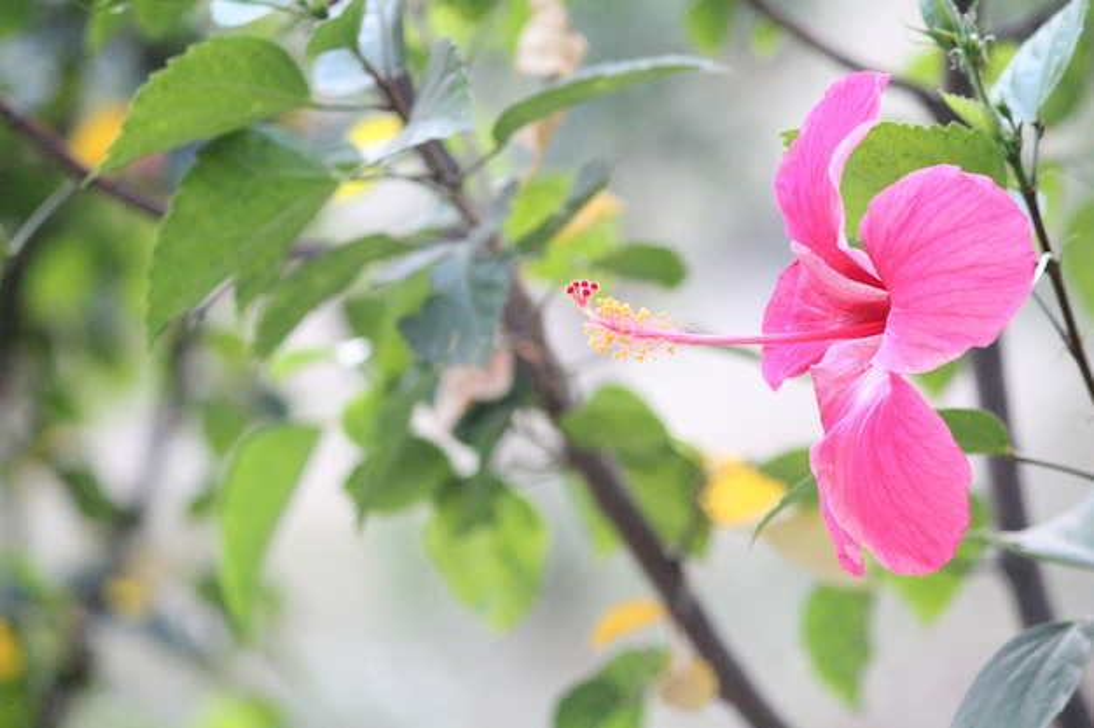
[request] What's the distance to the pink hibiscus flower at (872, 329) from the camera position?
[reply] approx. 0.404 meters
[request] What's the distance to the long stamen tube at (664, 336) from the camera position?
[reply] approx. 0.420 meters
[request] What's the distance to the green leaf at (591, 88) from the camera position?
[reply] approx. 0.526 meters
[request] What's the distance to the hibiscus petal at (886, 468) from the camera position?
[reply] approx. 0.382 meters
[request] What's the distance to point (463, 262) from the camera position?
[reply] approx. 0.524 meters
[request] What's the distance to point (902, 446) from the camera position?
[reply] approx. 0.381 meters
